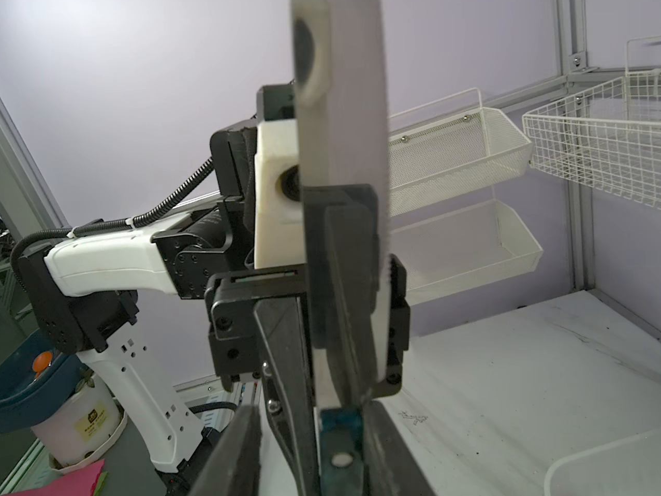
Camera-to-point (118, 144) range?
0.632m

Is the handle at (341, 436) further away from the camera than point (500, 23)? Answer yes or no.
No

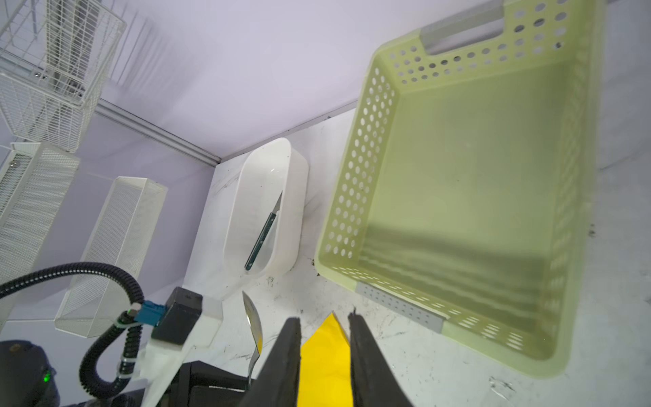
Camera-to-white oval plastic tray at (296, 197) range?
0.408m

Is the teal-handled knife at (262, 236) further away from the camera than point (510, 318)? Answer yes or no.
Yes

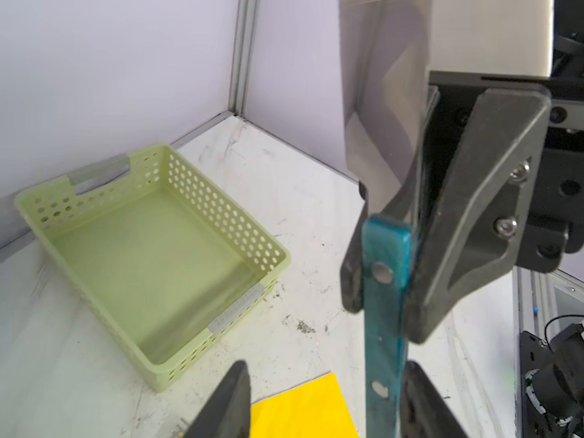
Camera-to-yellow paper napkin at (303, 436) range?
0.430m

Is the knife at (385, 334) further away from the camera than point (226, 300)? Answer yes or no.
No

